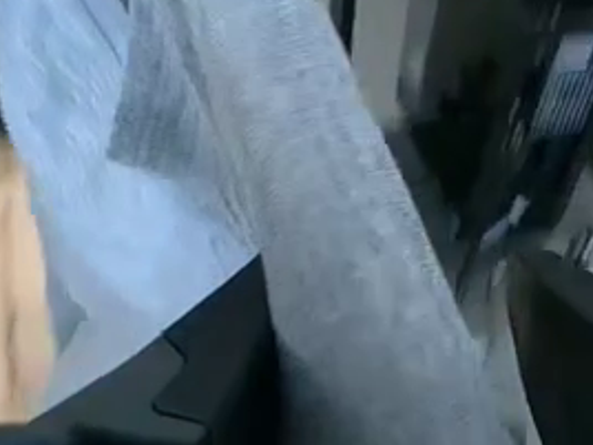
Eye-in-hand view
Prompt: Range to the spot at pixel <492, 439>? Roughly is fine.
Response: In camera coordinates, the spot at pixel <492, 439> has a depth of 3 inches.

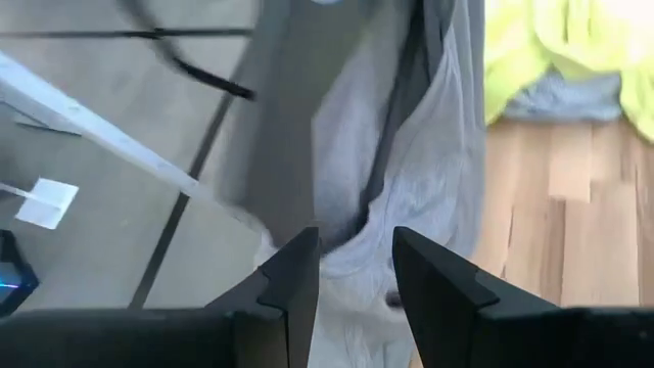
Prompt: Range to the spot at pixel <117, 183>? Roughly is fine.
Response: In camera coordinates, the spot at pixel <117, 183> has a depth of 71 inches.

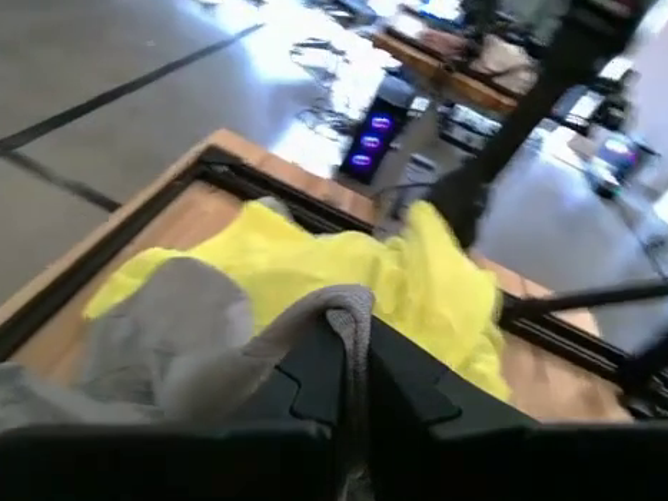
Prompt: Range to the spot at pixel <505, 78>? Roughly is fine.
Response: In camera coordinates, the spot at pixel <505, 78> has a depth of 77 inches.

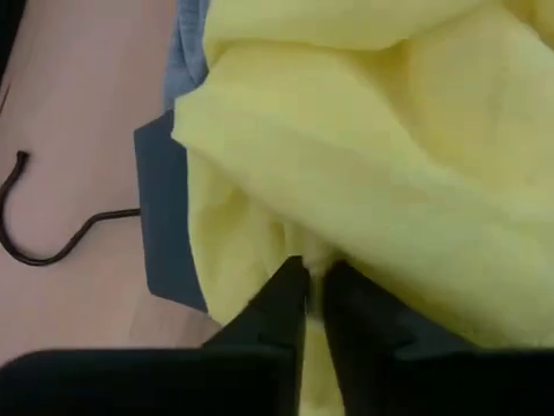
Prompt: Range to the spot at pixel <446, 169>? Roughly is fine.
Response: In camera coordinates, the spot at pixel <446, 169> has a depth of 3 inches.

